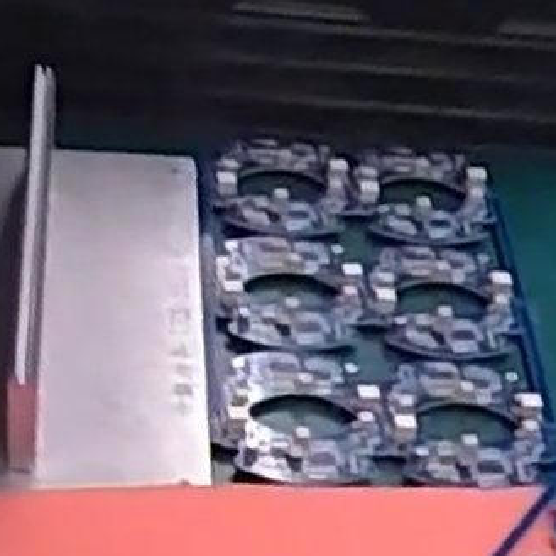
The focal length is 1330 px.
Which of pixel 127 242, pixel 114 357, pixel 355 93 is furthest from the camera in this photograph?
pixel 355 93

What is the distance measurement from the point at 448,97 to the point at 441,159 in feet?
0.094

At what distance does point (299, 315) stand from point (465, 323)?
0.230ft

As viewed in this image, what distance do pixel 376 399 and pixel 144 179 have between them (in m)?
0.156

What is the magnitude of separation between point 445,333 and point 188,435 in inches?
4.90

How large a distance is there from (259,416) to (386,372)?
0.061 metres

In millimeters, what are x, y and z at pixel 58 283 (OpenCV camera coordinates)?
(-91, 2, 553)

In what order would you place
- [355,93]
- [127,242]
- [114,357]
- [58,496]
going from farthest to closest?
[355,93] → [127,242] → [114,357] → [58,496]

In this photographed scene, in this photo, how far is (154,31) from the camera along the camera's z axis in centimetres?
61.2

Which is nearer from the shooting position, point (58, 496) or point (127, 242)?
point (58, 496)

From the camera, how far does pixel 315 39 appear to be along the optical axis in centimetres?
62.2

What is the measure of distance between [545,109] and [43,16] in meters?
0.236

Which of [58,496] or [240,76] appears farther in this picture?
[240,76]

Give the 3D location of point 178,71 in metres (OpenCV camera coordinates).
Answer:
(-0.046, -0.094, 0.627)

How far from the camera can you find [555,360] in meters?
0.571

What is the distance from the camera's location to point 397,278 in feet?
1.924

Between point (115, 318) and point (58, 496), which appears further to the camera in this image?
point (115, 318)

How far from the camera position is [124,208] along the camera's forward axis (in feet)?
1.959

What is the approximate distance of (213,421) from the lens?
0.513m

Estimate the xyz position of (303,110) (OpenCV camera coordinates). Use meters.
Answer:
(0.011, -0.078, 0.645)

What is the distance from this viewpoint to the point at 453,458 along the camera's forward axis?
515mm

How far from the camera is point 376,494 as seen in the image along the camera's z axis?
490mm

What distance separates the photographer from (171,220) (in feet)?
1.942
